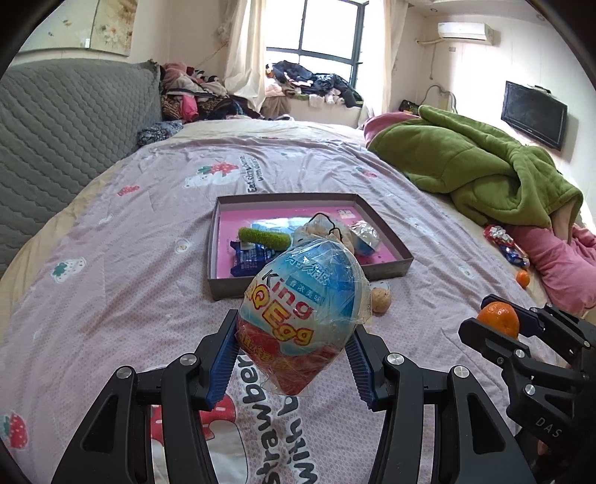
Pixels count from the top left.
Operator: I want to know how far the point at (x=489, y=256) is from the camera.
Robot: 40.1cm, roughly.
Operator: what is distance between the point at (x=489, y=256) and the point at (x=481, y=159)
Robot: 35.2cm or so.
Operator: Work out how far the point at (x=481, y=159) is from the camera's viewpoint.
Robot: Estimated at 50.3cm.
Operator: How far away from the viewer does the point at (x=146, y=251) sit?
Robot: The point at (x=146, y=251) sits about 31.9cm away.
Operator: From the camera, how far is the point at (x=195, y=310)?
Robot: 25.5cm.
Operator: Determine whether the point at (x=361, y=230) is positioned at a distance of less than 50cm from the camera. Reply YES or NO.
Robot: YES
